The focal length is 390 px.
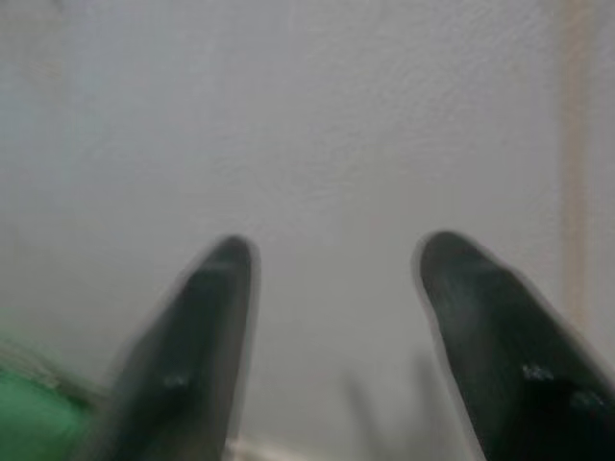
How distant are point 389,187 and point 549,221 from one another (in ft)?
0.217

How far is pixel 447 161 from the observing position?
0.520 feet

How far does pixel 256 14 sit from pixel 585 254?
0.537 ft

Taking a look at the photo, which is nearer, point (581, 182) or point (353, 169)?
point (581, 182)

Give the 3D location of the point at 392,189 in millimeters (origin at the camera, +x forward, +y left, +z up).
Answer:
(178, -39, 17)

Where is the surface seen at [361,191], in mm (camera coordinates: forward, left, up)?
(185, -26, 17)

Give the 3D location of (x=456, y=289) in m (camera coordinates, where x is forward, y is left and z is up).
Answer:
(0.080, -0.031, -0.013)

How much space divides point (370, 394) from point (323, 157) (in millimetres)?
244

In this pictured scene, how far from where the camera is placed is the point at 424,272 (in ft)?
0.347

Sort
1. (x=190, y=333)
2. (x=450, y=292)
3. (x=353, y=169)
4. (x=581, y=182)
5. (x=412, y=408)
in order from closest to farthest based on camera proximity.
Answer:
(x=190, y=333), (x=450, y=292), (x=581, y=182), (x=353, y=169), (x=412, y=408)

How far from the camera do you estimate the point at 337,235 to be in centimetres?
21.0

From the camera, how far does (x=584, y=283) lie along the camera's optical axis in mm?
173

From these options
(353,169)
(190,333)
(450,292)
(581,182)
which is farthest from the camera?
(353,169)

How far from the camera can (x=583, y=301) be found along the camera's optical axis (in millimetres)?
180

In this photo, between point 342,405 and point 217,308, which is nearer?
point 217,308

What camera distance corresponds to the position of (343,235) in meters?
0.208

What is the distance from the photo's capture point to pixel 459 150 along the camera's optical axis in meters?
0.153

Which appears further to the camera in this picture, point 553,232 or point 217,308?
point 553,232

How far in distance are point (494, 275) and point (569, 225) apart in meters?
0.107

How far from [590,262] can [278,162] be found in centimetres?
14.4

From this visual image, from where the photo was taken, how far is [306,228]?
215 millimetres

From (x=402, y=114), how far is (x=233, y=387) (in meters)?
0.119

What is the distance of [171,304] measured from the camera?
0.225ft
